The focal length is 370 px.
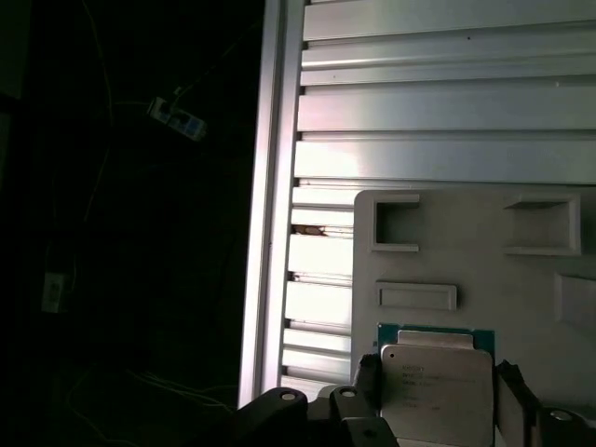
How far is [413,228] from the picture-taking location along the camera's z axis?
26.7cm

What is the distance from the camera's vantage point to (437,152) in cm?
27.2

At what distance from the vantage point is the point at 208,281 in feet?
3.639

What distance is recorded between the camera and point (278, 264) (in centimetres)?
29.2

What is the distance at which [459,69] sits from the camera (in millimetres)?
272

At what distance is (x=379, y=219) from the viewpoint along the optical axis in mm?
273

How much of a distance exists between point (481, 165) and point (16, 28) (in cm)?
153.2

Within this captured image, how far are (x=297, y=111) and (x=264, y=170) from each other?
55mm

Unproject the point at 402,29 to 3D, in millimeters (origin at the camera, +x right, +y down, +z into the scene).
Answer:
(82, -155, 282)

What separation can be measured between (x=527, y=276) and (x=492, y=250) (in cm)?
2.8

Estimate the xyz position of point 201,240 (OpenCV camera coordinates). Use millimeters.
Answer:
(-288, 30, 1119)

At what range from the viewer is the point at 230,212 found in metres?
1.101

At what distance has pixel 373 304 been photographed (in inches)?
10.49

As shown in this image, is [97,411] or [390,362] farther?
[97,411]

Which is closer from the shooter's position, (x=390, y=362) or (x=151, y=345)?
(x=390, y=362)

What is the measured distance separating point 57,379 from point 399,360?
1439 mm

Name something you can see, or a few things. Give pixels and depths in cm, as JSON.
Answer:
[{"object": "cpu", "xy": [435, 372], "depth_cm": 14.7}]

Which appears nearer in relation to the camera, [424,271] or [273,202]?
[424,271]
